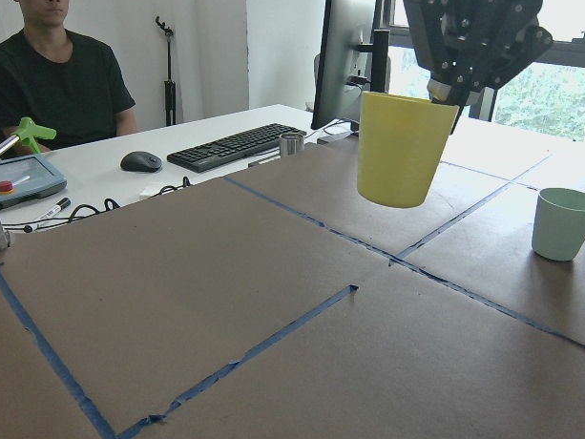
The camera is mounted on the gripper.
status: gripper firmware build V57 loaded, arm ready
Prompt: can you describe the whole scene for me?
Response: a dark gripper holds a yellow cup over a brown surface marked with strips of blue tape, and a pale green cup stands off to the right. behind it is a white desk with a black keyboard, a mouse and a monitor, and someone in a dark t-shirt is sitting on the left. there's a window with greenery outside at the back right.

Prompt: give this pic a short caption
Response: yellow cup held above a taped table

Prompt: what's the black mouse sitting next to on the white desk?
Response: the black keyboard

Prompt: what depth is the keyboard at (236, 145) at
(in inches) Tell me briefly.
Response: Roughly 50.1 inches.

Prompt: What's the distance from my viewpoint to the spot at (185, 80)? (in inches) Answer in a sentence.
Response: It's about 101.4 inches away.

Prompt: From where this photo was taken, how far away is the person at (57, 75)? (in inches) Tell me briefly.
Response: Close to 58.5 inches.

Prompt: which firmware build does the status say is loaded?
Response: the gripper firmware build is V57.

